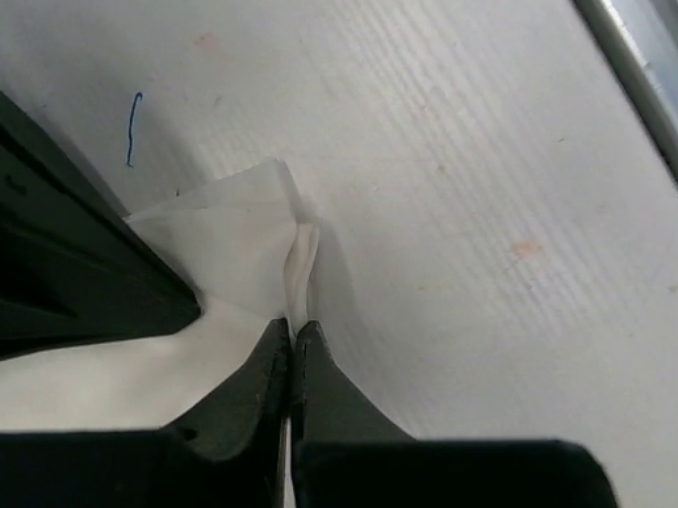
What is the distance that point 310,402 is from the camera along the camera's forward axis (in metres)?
0.088

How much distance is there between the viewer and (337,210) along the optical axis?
16.3 cm

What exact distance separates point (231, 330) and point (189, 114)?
0.071 m

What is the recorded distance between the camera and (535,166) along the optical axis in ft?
0.520

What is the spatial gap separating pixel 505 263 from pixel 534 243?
11mm

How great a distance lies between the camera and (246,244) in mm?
161

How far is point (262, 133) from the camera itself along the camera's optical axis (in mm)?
161

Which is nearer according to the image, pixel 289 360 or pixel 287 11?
pixel 289 360

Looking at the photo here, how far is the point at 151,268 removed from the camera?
0.143m

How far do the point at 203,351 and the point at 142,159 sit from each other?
66 mm

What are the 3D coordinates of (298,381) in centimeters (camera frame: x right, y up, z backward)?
(-0.8, -2.5, -10.0)

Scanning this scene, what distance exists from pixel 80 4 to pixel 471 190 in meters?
0.137

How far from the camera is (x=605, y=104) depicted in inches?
6.11

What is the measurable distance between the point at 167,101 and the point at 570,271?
0.138 meters

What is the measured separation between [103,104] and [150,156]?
23 millimetres

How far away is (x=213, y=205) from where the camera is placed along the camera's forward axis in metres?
0.163

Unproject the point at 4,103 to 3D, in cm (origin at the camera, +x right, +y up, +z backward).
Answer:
(-7.9, 3.6, -11.8)

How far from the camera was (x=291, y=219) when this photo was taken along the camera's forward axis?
6.31 inches

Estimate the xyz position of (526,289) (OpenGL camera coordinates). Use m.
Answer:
(0.059, -0.011, -0.163)

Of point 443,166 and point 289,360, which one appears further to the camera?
point 443,166
